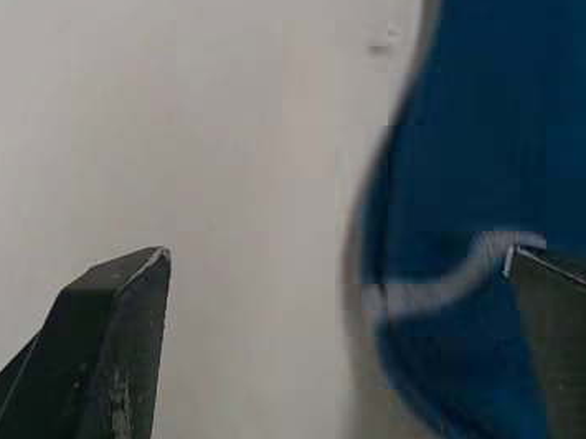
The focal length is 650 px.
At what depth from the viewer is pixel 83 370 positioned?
0.06 metres

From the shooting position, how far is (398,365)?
138mm

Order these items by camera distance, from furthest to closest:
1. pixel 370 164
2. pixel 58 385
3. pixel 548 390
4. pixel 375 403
pixel 370 164, pixel 375 403, pixel 548 390, pixel 58 385

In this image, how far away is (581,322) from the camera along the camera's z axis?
0.08 metres

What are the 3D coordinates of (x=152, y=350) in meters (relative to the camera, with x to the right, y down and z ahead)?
(-0.018, 0.017, 0.085)

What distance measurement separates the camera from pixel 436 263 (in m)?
0.15

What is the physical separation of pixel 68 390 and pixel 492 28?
0.571 ft

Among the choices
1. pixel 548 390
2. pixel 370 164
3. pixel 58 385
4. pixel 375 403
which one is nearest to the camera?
pixel 58 385

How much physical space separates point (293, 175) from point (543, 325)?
8.9cm

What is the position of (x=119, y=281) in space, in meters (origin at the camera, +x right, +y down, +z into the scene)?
(-0.021, 0.007, 0.078)

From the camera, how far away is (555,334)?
8.5 cm

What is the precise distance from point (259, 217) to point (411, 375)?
0.168 ft

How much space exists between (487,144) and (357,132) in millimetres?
34

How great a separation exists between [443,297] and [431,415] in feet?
0.08

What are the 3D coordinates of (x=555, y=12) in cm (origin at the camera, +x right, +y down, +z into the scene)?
(8.1, -6.5, 20.4)

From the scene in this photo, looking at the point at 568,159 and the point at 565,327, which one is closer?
the point at 565,327

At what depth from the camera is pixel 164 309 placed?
0.308 ft

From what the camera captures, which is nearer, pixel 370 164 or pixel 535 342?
pixel 535 342

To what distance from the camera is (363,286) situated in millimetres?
149

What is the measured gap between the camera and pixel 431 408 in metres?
0.13

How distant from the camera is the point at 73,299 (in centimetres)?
7.3

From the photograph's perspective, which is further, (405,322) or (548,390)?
(405,322)

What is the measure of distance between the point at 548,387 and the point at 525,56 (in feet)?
0.42
